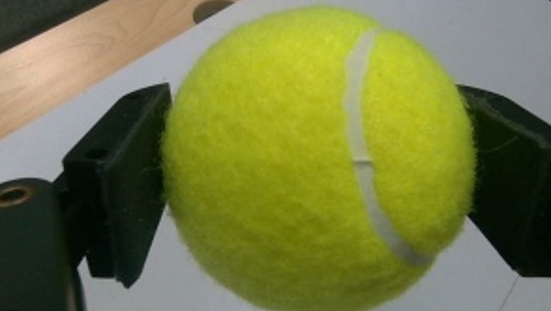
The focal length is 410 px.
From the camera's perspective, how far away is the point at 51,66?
1.114ft

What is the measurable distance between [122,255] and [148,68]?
0.255 metres

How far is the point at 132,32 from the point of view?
1.212 ft

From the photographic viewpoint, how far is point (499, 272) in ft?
0.807

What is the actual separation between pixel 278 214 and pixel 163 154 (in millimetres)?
34

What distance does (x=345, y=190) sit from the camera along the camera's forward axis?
0.245 ft

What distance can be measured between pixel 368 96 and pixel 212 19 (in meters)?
0.302

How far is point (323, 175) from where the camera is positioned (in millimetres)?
74

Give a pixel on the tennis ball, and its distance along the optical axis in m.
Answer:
(317, 156), 0.074 m

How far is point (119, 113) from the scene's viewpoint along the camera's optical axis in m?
0.093

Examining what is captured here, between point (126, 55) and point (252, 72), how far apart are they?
12.18 inches

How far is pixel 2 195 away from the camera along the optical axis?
0.075 m

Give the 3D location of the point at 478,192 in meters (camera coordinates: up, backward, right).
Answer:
(-0.009, -0.098, 0.049)

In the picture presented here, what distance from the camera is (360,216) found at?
75 mm

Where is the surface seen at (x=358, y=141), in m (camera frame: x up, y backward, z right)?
(0.003, -0.074, 0.015)

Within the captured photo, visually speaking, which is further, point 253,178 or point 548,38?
point 548,38

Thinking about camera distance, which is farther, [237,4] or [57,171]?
[237,4]

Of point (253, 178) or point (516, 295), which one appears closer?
point (253, 178)
